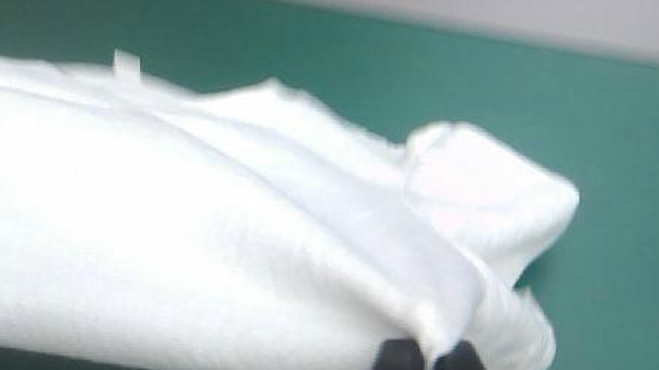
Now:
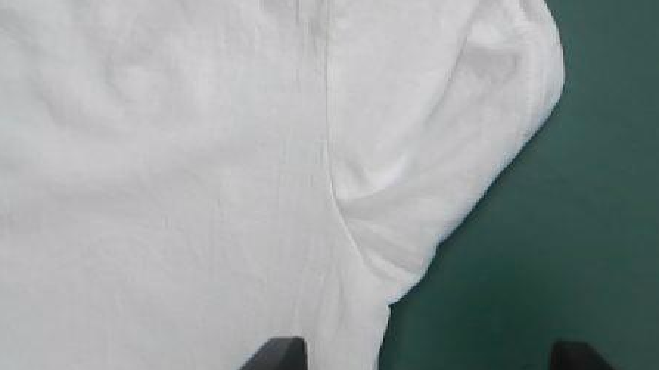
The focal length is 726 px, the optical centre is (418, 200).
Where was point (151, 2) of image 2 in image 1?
out of view
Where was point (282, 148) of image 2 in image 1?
out of view
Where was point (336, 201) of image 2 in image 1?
out of view
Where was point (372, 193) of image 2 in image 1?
out of view
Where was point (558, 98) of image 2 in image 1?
out of view
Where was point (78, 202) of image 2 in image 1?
out of view
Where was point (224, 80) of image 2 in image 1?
out of view
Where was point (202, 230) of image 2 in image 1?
out of view
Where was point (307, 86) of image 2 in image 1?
out of view
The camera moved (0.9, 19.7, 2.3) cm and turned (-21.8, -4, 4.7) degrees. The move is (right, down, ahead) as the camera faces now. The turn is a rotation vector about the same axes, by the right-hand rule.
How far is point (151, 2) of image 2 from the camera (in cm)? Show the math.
Match in image 1: out of view, so can't triangulate
Depth ~ 33.6 cm
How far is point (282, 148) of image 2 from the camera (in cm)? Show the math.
Match in image 1: out of view, so can't triangulate
Depth ~ 32.3 cm
